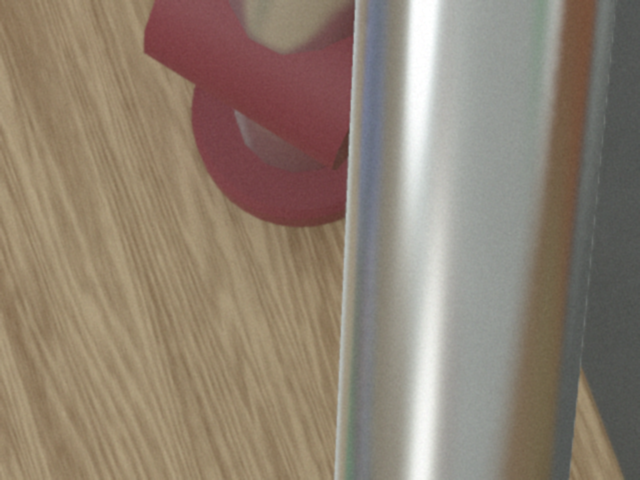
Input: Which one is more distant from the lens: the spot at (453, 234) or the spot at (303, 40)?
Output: The spot at (303, 40).
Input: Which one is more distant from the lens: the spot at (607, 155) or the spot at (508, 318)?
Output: The spot at (607, 155).
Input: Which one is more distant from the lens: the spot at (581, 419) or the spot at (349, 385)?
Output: The spot at (581, 419).
